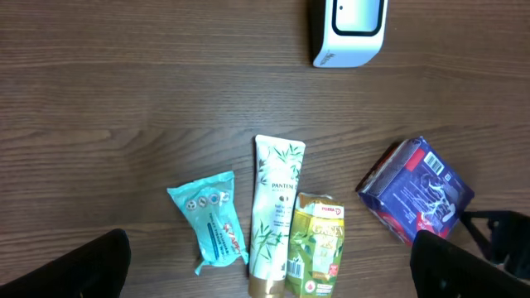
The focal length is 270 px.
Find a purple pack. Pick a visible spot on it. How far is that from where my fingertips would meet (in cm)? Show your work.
Where the fingertips would meet: pixel (263, 244), depth ~ 9.5 cm
Purple pack: pixel (415, 194), depth ~ 37.0 cm
Ahead = object depth - fingertip depth = 37.0 - 9.5 = 27.5 cm
Right of the fingertips ~ 20.8 cm
Down from the fingertips ~ 2.8 cm
Straight-line distance = sqrt(ahead**2 + right**2 + down**2) = sqrt(27.5**2 + 20.8**2 + 2.8**2) = 34.6 cm
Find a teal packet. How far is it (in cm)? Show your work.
Position in the image: (203, 198)
Edge pixels: (200, 180), (224, 266)
Size in pixels = sqrt((224 - 200)**2 + (266 - 180)**2) = 89 px
Real size ~ 11.5 cm
Distance from the camera = focal length * real size / size in pixels = 270 * 11.5 / 89 = 34.9 cm
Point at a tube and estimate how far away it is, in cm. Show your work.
Position in the image: (278, 151)
Edge pixels: (251, 216), (291, 217)
Size in pixels = sqrt((291 - 251)**2 + (217 - 216)**2) = 40 px
Real size ~ 5.3 cm
Distance from the camera = focal length * real size / size in pixels = 270 * 5.3 / 40 = 35.8 cm
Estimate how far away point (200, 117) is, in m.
0.37
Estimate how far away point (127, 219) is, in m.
0.35
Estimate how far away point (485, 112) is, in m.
0.48
